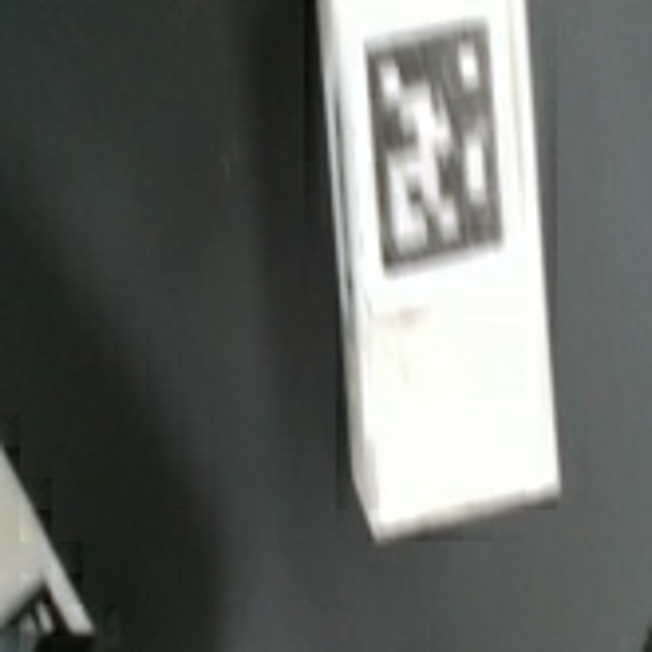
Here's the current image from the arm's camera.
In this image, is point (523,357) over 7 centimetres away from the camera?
Yes.

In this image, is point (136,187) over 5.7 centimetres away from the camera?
Yes.

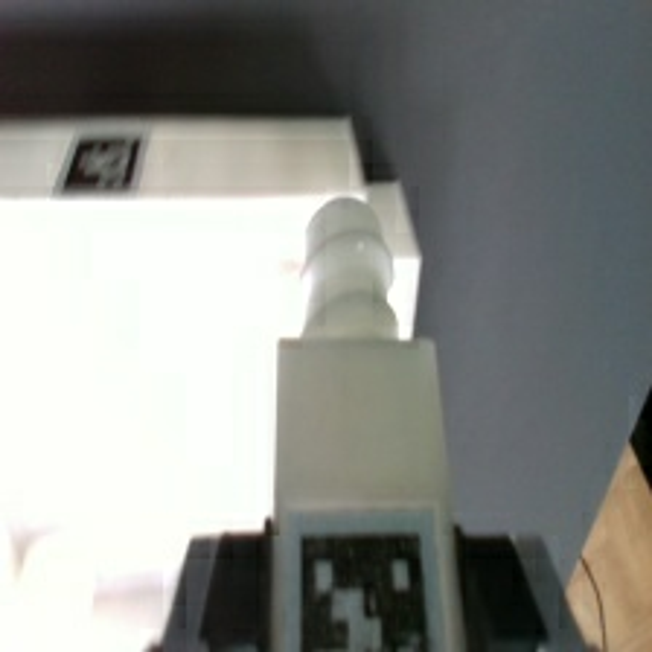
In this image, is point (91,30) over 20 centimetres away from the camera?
No.

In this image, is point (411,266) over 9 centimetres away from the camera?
Yes.

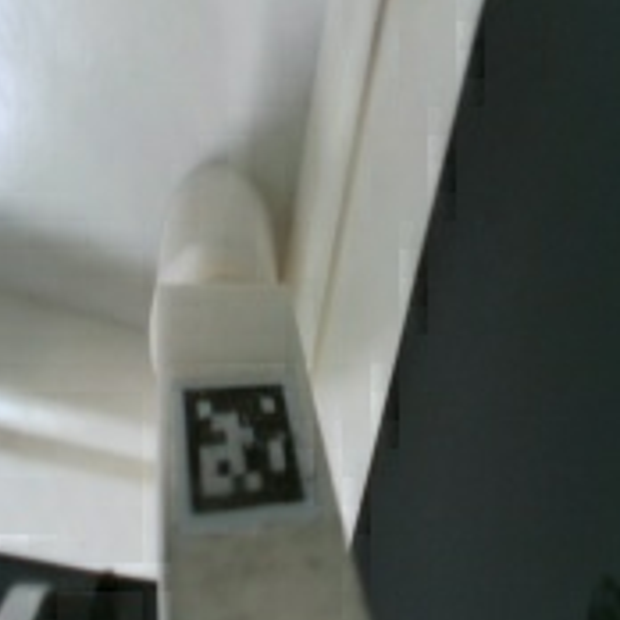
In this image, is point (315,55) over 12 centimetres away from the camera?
Yes.

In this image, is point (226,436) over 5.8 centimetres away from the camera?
Yes.

